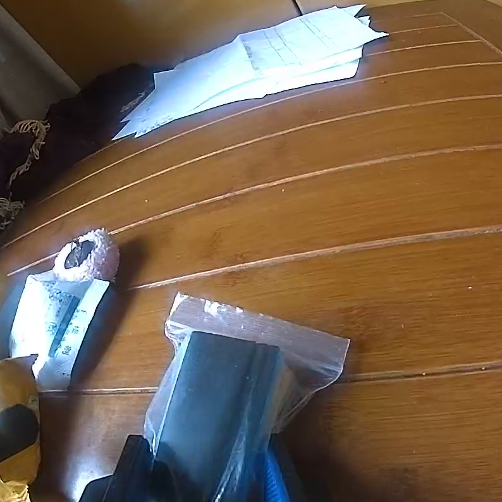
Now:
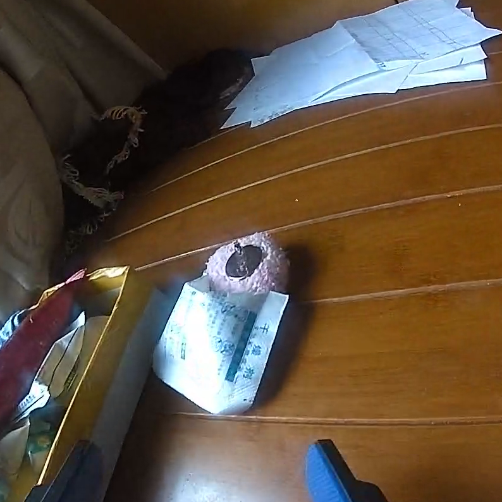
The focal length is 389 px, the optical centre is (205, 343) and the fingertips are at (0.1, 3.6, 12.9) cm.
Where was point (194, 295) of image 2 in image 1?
[31, 285]
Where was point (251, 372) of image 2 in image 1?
[68, 349]
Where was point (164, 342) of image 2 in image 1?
[14, 328]
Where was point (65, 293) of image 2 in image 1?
out of view
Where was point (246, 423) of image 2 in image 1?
[67, 395]
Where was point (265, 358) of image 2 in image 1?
[82, 336]
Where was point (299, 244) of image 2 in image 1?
[136, 239]
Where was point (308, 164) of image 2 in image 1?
[169, 167]
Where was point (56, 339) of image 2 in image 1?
out of view
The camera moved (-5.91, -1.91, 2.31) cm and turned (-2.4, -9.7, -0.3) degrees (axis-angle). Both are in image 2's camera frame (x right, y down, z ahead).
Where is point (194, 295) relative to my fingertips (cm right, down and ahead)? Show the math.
Same point in image 1: (31, 285)
Lens distortion: too large to triangulate
Depth ≈ 19.4 cm
Right of the camera = (x − centre x) × depth / focal length = (194 − 205) × 19.4 / 389 = -0.5 cm
Down from the camera = (y − centre y) × depth / focal length = (295 − 343) × 19.4 / 389 = -2.4 cm
From the fingertips = (right, down, depth) − fingertips = (-0.5, -2.4, 19.4) − (0.1, 3.6, 12.9) = (-0.6, -6.0, 6.5) cm
Between the fingers? no
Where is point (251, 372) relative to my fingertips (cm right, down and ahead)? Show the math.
Same point in image 1: (68, 349)
Lens distortion: small
Without the rotation = (68, 349) rotated by (2.4, 9.7, 0.3) degrees = (138, 332)
Parallax in x = 138 − 251 = -113 px
Pixels from centre = 138 − 205 = -67 px
Depth = (focal length × move right − pixels from centre × move ahead) / parallax = (389 × (-5.91) − (-67) × 2.31) / (-113) = (-2298.99 − (-154.77)) / (-113) = -2144.22 / (-113) = 19.0 cm
Right of the camera = (x − centre x) × depth / focal length = (251 − 205) × 19.0 / 389 = 2.2 cm
Down from the camera = (y − centre y) × depth / focal length = (372 − 343) × 19.0 / 389 = 1.4 cm
From the fingertips = (right, down, depth) − fingertips = (2.2, 1.4, 19.0) − (0.1, 3.6, 12.9) = (2.1, -2.2, 6.1) cm
Between the fingers? no
